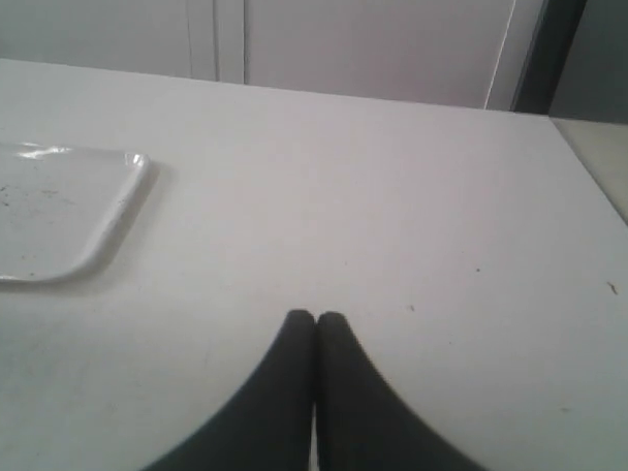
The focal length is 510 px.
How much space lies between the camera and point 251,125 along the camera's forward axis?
23.64 inches

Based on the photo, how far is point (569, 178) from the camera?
55.5 cm

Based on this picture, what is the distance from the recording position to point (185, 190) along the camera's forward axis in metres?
0.475

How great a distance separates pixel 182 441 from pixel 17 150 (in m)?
0.372

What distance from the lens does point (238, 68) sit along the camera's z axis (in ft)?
3.780

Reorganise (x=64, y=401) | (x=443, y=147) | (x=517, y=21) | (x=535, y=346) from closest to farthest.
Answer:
(x=64, y=401)
(x=535, y=346)
(x=443, y=147)
(x=517, y=21)

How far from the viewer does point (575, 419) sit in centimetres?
30.8

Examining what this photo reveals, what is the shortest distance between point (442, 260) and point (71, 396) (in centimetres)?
28.1

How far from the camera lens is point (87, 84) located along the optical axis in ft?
2.184

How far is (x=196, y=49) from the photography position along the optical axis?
113.6 centimetres

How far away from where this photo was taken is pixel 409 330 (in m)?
0.354

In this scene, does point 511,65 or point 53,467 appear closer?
point 53,467

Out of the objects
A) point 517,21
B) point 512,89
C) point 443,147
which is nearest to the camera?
point 443,147

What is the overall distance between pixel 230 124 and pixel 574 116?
77.5 cm

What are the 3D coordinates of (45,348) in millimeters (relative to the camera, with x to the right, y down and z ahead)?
(-164, 69, 319)

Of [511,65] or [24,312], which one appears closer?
[24,312]

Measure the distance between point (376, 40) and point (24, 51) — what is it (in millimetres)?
818

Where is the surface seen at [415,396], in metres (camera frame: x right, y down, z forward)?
(0.061, 0.096, 0.312)

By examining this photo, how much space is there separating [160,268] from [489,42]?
91.7 cm

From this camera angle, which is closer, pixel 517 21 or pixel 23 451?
pixel 23 451

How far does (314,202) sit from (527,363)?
0.225 metres

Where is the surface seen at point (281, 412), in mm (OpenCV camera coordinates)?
(-5, 26, 76)

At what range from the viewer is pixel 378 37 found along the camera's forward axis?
1072mm
